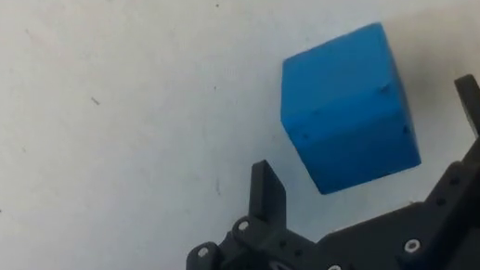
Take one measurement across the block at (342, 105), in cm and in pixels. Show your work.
True size ≈ 6.7 cm
Edges: (322, 44), (367, 181)
Size in the image = √((367 − 322)² + (181 − 44)²) = 144 px
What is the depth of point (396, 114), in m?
0.235
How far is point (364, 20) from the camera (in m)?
0.261
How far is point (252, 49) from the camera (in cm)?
27.2
